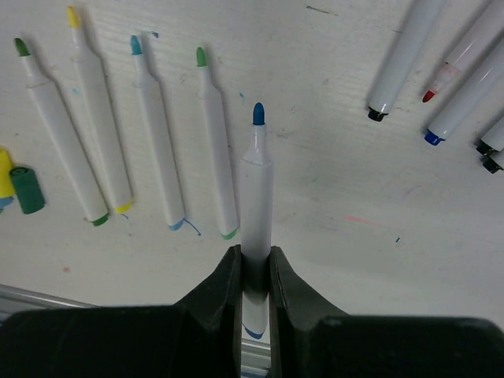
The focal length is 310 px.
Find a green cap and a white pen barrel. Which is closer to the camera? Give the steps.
Green cap: pixel (25, 183), depth ≈ 19.2 cm
White pen barrel: pixel (53, 112), depth ≈ 15.8 cm
Comparison: 15.8 < 19.2
Answer: white pen barrel
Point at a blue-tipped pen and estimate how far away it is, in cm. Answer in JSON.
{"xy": [135, 43], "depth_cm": 13.6}
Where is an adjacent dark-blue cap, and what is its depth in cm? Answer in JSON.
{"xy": [431, 137], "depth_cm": 14.6}
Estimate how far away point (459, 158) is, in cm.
15.7
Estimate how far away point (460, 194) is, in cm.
16.9
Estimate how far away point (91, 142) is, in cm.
17.5
